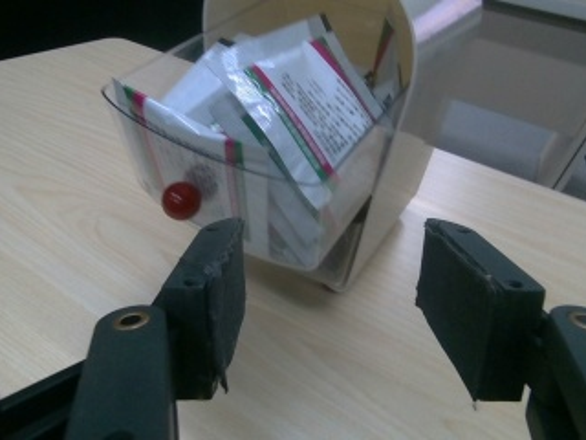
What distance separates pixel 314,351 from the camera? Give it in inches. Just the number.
10.3
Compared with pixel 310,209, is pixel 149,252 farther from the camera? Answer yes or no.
Yes
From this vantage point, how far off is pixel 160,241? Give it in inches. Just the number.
12.6
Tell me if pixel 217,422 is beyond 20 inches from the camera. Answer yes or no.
No
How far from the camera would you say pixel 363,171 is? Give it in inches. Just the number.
7.5
